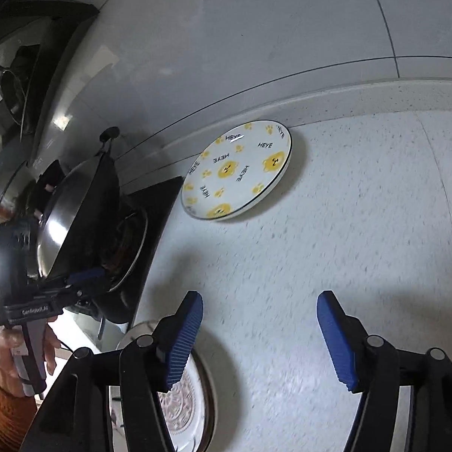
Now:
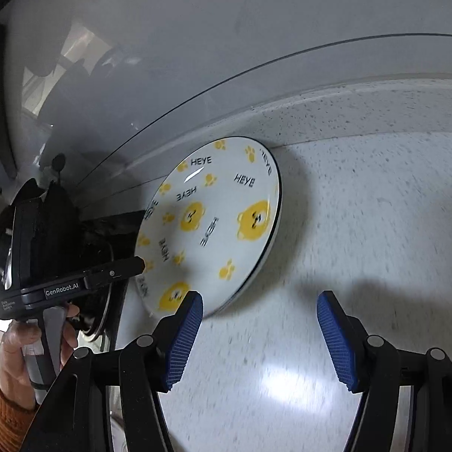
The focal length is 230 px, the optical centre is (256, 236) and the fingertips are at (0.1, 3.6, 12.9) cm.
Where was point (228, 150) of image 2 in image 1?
[254, 129]
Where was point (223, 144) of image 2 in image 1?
[250, 125]
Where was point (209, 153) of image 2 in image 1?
[240, 131]
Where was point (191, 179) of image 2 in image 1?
[225, 149]
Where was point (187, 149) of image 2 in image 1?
[221, 130]
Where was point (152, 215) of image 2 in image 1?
[195, 171]
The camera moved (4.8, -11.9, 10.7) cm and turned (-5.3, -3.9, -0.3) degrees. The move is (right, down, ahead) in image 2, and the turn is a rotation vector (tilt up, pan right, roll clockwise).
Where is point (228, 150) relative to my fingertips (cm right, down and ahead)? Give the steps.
In image 1: (254, 129)
Lens distortion: too large to triangulate
Depth ≈ 22.6 cm
Right of the camera ≈ -2.9 cm
Down from the camera ≈ -8.9 cm
Offset = (right, down, depth) − fingertips = (-2.9, -8.9, 22.6) − (0.1, 3.6, 12.9) = (-3.0, -12.5, 9.7) cm
Between the fingers? no
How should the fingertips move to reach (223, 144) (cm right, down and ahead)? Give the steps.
In image 1: (250, 125)
Lens distortion: too large to triangulate
Depth ≈ 22.9 cm
Right of the camera ≈ -3.5 cm
Down from the camera ≈ -9.8 cm
Offset = (right, down, depth) − fingertips = (-3.5, -9.8, 22.9) − (0.1, 3.6, 12.9) = (-3.6, -13.4, 10.0) cm
Between the fingers? no
